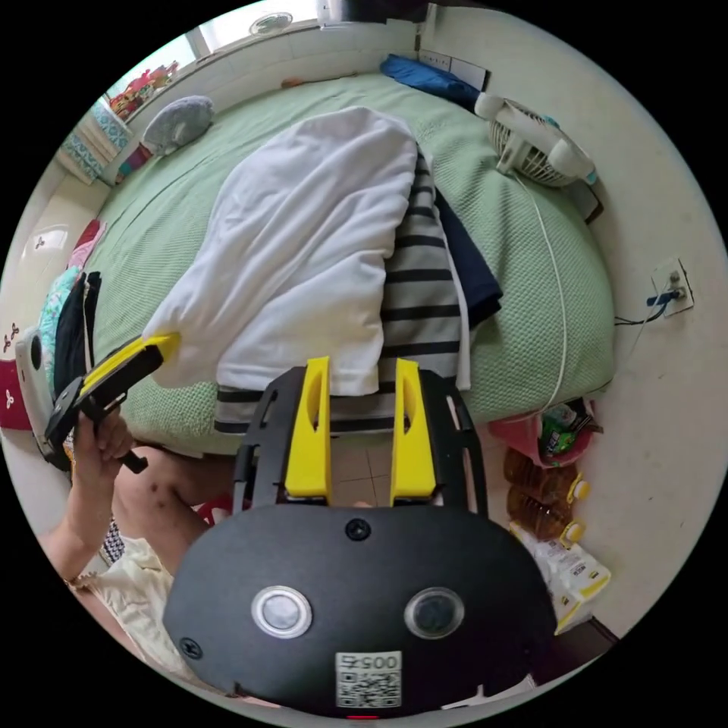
[INFO] sensor-to-pixel (283,481) distance: 0.060 meters.
[INFO] pixel (369,403) distance from lens: 0.185 meters.
[INFO] pixel (255,343) z-depth: 0.167 meters.
